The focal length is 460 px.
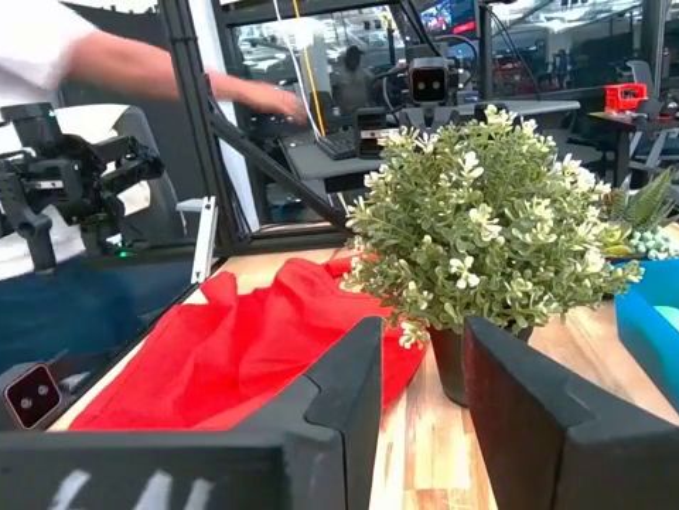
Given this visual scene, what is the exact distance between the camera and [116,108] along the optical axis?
6.196 ft

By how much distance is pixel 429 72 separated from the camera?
1.795 feet

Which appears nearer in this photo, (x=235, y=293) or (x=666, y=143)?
(x=235, y=293)

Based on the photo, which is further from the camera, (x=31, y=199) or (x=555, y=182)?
(x=31, y=199)

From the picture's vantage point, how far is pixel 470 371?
9.3 centimetres

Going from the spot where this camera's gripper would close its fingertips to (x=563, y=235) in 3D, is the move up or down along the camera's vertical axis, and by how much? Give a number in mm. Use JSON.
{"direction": "up", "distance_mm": 30}

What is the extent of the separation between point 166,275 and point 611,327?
0.733m

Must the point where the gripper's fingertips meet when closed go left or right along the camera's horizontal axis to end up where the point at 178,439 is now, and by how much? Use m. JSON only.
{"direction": "left", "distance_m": 0.034}

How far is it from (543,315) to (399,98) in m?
0.398

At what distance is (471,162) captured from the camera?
10.58 inches

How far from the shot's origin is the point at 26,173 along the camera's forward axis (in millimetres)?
703

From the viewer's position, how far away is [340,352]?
8.5cm

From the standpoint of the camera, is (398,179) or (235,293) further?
(235,293)

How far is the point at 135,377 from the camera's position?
1.525 feet

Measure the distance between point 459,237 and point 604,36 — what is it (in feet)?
14.086

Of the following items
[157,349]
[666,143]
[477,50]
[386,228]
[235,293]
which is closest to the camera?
[386,228]

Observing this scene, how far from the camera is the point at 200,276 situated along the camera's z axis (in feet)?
2.407

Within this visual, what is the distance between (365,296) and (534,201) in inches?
12.35

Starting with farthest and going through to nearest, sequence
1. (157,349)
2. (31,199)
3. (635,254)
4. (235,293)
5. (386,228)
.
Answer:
(31,199)
(235,293)
(157,349)
(635,254)
(386,228)

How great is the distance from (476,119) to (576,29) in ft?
12.950

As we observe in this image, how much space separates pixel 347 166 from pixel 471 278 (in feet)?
3.412

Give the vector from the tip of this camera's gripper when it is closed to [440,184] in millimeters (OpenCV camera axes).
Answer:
(42, -62, 172)

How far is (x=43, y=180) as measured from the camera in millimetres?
712

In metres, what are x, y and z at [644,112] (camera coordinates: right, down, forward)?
(1.662, -0.777, 2.337)

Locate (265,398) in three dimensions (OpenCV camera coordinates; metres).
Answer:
(-0.060, 0.119, 0.389)

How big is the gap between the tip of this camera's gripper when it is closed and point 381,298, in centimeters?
20.8

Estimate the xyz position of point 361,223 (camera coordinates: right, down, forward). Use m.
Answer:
(0.016, -0.021, 0.308)
